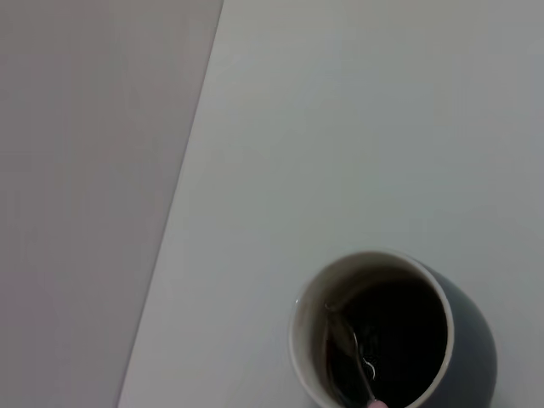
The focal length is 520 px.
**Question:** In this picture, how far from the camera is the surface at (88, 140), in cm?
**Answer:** The camera is 39.8 centimeters from the surface at (88, 140).

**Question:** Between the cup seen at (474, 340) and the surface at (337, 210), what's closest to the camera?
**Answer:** That's the cup seen at (474, 340).

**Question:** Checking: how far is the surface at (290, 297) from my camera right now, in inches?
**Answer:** That's 15.1 inches.

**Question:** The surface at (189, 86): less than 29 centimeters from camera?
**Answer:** No.

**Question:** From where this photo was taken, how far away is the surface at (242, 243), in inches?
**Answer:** Looks like 16.8 inches.

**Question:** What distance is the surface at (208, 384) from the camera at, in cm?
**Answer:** It's about 38.8 centimeters away.

